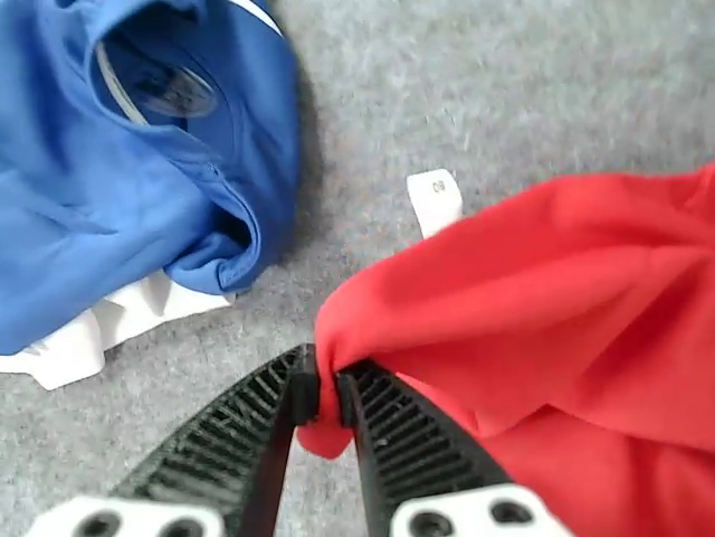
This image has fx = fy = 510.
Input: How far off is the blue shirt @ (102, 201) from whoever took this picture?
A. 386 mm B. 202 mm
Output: B
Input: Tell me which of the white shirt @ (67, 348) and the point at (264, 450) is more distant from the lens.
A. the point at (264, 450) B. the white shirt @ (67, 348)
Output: B
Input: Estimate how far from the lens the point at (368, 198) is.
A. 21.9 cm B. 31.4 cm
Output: A
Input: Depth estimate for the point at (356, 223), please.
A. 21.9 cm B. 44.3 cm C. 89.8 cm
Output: A
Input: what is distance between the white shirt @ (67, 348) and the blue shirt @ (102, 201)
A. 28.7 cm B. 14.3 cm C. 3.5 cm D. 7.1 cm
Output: D
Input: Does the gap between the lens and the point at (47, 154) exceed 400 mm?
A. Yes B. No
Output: B
